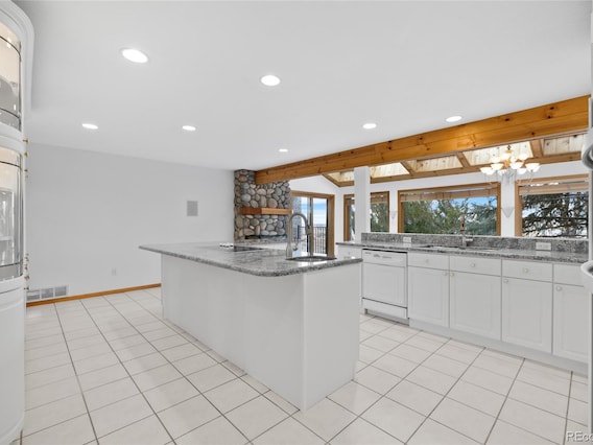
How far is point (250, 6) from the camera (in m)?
1.59

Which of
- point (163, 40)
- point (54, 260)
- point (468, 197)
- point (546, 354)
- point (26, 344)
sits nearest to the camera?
point (163, 40)

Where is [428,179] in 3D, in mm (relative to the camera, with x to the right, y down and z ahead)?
(3154, -1035, 6962)

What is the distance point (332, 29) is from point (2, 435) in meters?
2.89

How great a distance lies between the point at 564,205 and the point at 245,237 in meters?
6.42

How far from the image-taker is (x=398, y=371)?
2.39 m

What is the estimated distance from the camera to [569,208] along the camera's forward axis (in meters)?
5.54

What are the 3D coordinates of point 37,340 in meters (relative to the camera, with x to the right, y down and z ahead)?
(-2.73, 1.24, 3.11)

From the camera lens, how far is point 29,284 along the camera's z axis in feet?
14.2

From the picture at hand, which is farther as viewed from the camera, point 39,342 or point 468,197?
point 468,197

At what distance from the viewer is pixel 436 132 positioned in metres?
3.60

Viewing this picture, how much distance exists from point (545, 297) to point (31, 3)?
404 centimetres

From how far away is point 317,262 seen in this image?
6.69ft

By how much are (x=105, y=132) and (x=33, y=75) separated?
1.52m

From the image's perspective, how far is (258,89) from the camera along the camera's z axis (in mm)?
2566

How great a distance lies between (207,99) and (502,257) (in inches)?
123

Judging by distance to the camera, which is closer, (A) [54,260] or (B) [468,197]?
(A) [54,260]

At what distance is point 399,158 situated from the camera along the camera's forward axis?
4020mm

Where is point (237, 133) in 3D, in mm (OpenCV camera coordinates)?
(-769, -1166, 3835)

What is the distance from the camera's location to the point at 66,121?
3.45 metres

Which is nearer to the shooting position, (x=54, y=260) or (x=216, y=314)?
(x=216, y=314)

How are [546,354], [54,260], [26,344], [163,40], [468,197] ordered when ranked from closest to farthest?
[163,40]
[546,354]
[26,344]
[54,260]
[468,197]

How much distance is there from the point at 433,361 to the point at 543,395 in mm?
738
